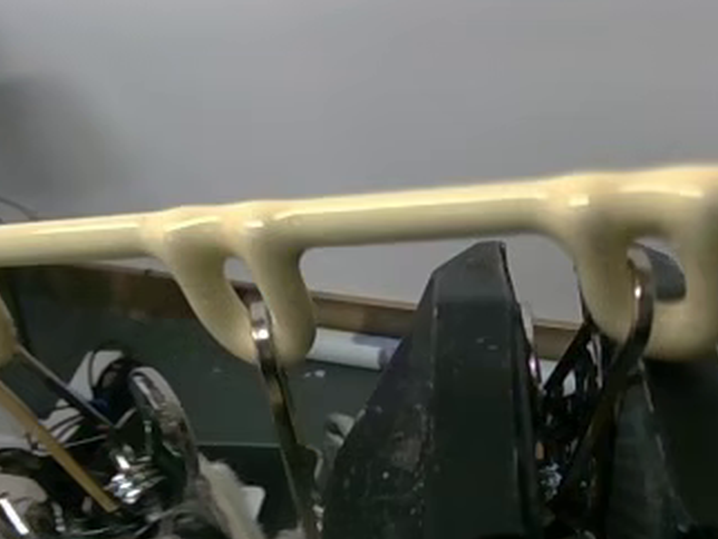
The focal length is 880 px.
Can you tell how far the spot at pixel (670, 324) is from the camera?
It's about 0.072 metres away.
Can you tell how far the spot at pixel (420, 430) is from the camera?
It's about 0.068 metres away.
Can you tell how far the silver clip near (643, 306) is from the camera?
It's about 0.073 metres away.
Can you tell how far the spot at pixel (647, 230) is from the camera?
It's about 0.069 metres away.
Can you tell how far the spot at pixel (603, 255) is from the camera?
It's about 0.072 metres away.
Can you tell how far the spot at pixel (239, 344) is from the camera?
It's about 0.094 metres away.
